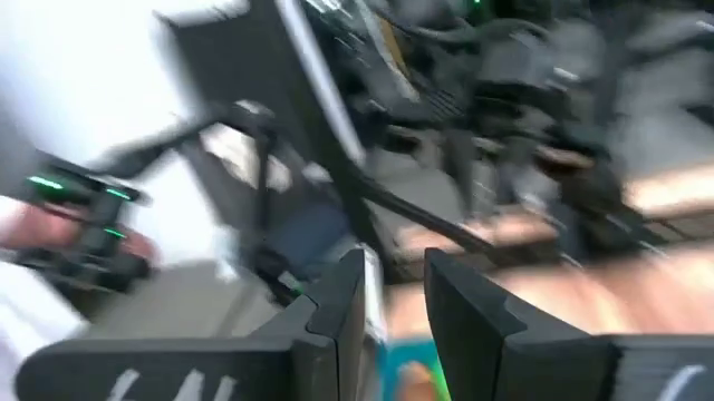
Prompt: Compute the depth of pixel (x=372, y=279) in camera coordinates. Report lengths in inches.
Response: 25in

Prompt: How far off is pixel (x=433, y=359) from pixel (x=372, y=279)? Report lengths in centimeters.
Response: 19cm

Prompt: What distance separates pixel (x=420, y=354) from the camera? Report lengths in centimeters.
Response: 49cm

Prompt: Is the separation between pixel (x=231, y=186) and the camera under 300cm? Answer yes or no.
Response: yes

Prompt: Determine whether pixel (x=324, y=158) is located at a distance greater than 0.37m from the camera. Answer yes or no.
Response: yes

